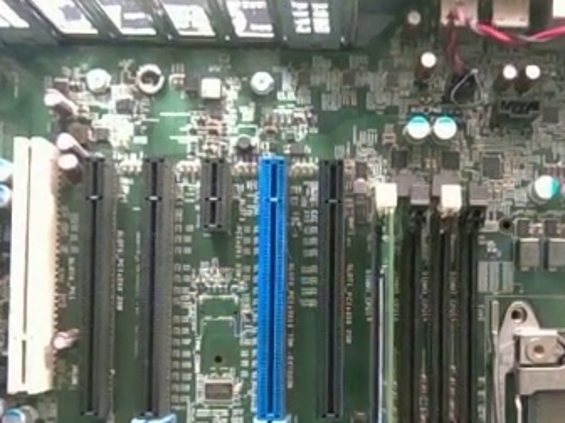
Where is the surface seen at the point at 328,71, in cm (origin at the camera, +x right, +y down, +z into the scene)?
(1.7, -5.0, 24.8)

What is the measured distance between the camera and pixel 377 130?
0.24 meters

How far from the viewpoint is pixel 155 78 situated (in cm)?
25.3

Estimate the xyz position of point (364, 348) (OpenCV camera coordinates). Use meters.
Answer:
(0.029, 0.049, 0.230)

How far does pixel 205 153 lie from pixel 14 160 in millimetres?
63

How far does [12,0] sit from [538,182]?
0.598ft

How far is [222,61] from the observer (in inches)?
9.94

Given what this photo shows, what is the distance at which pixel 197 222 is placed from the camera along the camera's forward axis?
24.3 cm

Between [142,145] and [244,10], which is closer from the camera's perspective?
[244,10]

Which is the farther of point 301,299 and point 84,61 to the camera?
point 84,61

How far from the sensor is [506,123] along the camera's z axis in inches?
9.31

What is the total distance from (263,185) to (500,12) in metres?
0.10

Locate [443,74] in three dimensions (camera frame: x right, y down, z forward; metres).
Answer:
(0.059, -0.050, 0.244)

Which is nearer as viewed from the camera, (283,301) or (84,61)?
(283,301)

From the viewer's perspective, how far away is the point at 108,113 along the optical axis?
0.25 metres

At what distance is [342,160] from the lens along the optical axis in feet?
0.79

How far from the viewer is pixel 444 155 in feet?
0.78

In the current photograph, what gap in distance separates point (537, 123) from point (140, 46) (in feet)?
0.48

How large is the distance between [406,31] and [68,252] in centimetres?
14.5

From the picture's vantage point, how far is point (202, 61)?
0.25 metres

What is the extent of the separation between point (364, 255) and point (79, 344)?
0.338 feet
